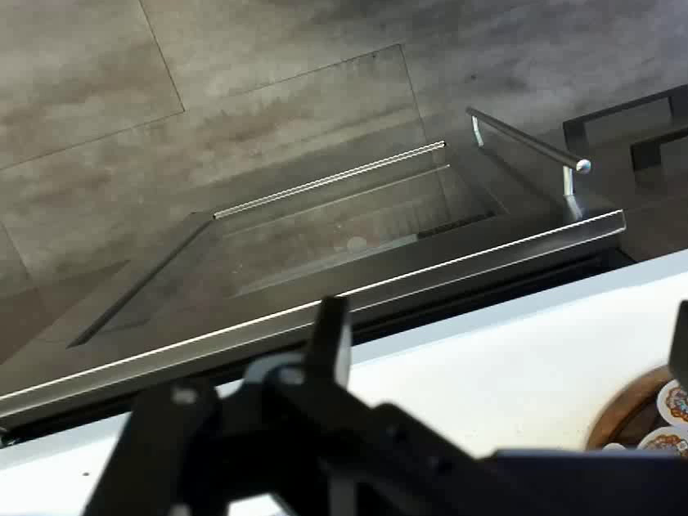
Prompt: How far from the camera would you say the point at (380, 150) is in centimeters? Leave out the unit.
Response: 125.3

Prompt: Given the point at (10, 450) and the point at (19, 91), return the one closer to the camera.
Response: point at (10, 450)

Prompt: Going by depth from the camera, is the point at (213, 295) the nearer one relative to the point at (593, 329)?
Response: Nope.

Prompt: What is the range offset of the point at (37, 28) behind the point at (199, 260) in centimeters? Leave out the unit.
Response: 37.3

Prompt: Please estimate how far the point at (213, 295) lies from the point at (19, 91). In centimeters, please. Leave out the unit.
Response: 86.7

